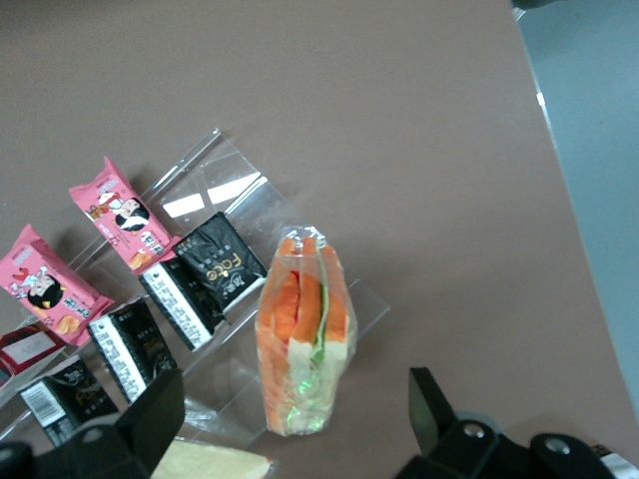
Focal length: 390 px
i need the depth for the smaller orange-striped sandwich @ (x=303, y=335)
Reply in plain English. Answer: About 200 millimeters.
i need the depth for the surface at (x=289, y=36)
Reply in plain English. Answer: About 445 millimeters.
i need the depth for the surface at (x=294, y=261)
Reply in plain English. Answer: About 262 millimeters.
